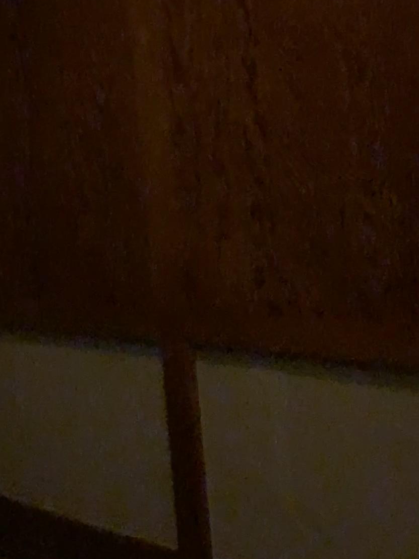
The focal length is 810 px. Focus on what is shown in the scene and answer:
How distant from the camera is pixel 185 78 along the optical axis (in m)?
2.22

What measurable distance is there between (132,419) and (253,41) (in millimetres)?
1259

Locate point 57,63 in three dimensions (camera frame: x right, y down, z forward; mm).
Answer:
(-482, -681, 2512)

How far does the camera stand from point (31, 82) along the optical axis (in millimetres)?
2603

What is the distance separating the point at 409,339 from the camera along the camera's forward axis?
1.97 meters

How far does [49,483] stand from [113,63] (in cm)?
150

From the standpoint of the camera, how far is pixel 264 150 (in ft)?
6.91

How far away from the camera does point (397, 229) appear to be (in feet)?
6.32

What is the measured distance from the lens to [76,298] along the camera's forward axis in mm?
2667

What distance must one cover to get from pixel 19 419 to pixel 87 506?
0.41 metres

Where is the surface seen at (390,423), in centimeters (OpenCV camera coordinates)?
(45, 35, 206)

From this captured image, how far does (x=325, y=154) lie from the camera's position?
6.58 feet

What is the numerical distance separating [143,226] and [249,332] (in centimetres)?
46

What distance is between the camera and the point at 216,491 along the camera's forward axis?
2469 millimetres

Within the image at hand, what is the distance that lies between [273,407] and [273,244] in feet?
1.52

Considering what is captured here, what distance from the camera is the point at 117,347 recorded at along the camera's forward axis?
2609mm

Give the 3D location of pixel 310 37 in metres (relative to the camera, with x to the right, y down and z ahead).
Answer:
(0.25, -0.59, 1.96)
